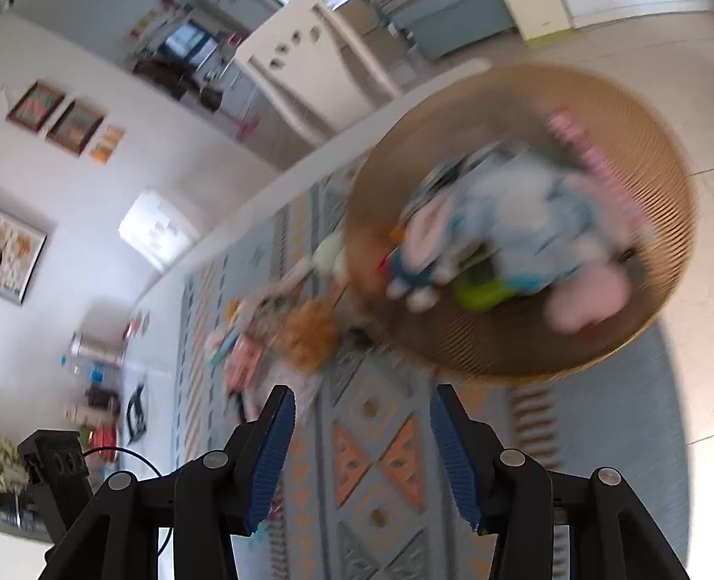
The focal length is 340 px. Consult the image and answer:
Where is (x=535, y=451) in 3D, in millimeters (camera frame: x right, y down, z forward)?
(122, 109, 190)

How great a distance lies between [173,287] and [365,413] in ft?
2.11

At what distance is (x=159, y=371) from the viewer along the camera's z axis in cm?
63.3

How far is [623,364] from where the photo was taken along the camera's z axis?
0.17m

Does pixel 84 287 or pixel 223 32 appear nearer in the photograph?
pixel 84 287

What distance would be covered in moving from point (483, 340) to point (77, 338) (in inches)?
44.20

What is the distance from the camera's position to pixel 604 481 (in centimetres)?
5.7

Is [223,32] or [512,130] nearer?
[512,130]

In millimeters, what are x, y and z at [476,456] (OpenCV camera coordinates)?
(31, 43, 77)

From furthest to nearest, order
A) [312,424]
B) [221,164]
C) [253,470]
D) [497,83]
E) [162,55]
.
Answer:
1. [162,55]
2. [221,164]
3. [312,424]
4. [497,83]
5. [253,470]

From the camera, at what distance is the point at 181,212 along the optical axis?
2.535 feet

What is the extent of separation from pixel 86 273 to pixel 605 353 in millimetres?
1318

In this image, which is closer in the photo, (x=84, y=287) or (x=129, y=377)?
(x=129, y=377)

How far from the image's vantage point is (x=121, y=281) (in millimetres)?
1006

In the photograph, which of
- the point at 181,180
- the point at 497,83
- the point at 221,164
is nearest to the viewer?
the point at 497,83

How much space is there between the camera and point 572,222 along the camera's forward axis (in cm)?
18.1

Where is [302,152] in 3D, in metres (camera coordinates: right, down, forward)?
(-0.385, -0.971, 2.235)

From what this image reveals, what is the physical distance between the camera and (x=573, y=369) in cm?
14.0

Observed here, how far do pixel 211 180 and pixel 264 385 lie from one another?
139.6 centimetres

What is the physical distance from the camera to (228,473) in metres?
0.07

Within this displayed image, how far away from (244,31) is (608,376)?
5254mm

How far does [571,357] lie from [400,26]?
190.7 cm

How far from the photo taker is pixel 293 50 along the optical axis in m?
0.86
